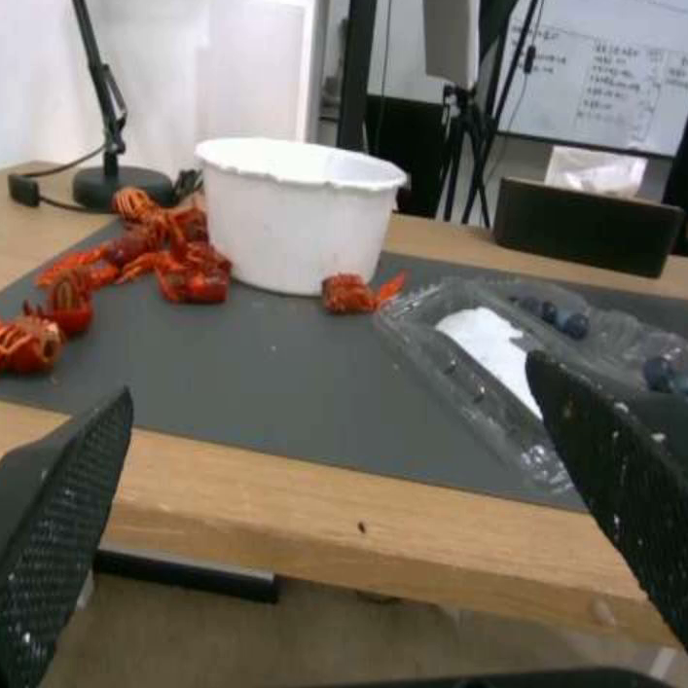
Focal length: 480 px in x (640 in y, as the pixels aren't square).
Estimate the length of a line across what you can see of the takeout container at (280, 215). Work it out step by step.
Real size ≈ 18.0 cm
Edge pixels: (206, 203), (384, 232)
Apparent size = √((384 - 206)² + (232 - 203)²) = 180 px
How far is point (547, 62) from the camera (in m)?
2.35
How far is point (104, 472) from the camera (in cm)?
10.3
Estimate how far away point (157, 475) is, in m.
0.26
